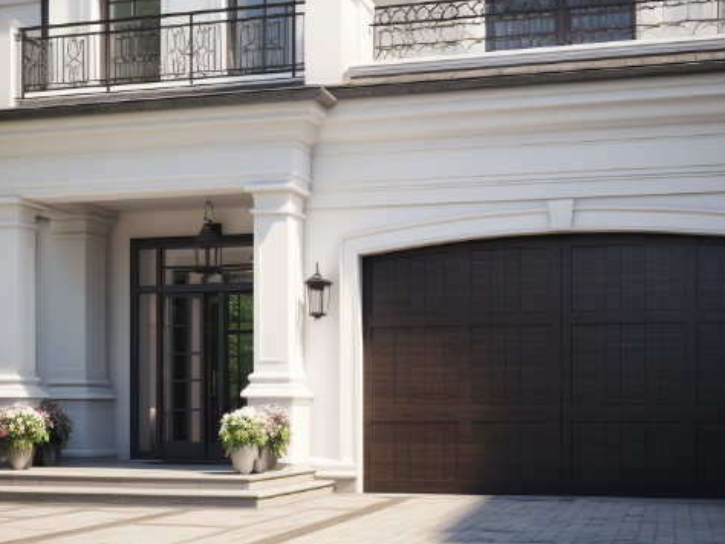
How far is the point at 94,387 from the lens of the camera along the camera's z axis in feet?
57.8

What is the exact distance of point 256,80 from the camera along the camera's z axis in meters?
16.6

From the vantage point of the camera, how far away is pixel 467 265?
15841 mm

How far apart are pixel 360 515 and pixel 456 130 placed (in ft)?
17.5

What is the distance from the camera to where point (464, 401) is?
1564 cm

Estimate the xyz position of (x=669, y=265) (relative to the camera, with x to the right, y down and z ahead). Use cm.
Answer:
(388, -8, 1511)

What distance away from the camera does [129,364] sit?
1791cm

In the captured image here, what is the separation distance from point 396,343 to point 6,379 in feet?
17.6

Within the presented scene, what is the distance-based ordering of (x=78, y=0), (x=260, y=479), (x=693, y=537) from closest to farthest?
1. (x=693, y=537)
2. (x=260, y=479)
3. (x=78, y=0)

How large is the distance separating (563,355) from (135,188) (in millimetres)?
6119

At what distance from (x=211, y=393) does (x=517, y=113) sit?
6.11 m

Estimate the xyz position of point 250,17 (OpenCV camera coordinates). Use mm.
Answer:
(-1565, -3539, 16791)

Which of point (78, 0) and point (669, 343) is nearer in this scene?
point (669, 343)

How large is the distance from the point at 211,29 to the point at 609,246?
6.38 meters

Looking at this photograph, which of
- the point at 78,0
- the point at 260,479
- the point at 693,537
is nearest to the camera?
the point at 693,537

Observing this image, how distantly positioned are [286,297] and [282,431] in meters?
1.83

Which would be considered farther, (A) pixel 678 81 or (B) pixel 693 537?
(A) pixel 678 81

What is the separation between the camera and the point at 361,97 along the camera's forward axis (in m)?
15.7

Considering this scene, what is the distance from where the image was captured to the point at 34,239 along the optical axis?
55.8ft

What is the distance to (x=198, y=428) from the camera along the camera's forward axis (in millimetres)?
17630

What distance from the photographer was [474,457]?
50.9 ft

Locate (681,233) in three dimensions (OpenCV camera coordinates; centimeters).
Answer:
(399, -49, 1497)

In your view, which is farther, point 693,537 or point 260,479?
point 260,479
